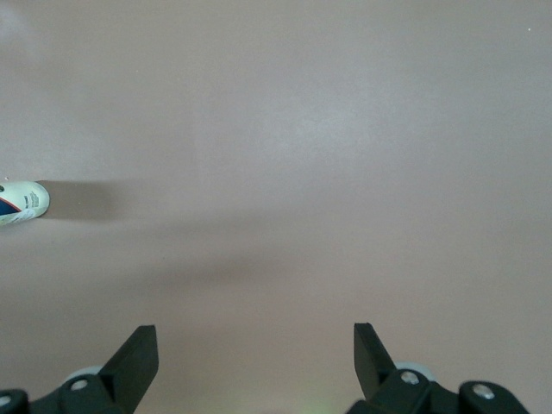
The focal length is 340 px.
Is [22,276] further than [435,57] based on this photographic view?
Yes

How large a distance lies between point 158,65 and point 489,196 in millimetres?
693

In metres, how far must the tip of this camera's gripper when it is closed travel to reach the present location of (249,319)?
0.554

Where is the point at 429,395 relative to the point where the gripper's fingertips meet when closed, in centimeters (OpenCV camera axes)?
(5.6, -0.4, -6.5)

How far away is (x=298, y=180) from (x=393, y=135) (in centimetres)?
20.3

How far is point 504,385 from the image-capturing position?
71.5cm

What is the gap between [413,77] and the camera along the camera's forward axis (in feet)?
2.073

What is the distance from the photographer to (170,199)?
65.6cm

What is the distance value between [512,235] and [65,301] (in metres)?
0.925

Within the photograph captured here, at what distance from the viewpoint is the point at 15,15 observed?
61.0cm

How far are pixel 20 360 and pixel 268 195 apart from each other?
627 mm

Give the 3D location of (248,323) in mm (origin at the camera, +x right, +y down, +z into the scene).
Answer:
(-60, 237, 690)

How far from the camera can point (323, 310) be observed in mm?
688

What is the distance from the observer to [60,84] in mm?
626

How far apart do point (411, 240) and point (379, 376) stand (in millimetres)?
605

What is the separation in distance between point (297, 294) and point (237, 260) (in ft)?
0.462

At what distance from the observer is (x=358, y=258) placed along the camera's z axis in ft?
2.214

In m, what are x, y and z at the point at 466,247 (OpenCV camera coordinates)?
(0.383, 0.081, 0.674)

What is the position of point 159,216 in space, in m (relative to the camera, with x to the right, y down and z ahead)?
(-0.235, 0.015, 0.659)

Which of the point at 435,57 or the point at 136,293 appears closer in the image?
the point at 435,57

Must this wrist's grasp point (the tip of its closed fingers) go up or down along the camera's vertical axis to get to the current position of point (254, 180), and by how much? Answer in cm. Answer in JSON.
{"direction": "up", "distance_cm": 11.4}

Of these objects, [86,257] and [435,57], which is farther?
[86,257]

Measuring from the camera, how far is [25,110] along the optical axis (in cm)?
63.1

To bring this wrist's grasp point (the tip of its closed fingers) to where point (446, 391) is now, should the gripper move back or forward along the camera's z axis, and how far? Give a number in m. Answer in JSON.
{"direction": "back", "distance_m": 0.058}

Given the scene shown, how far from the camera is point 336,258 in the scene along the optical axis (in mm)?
674
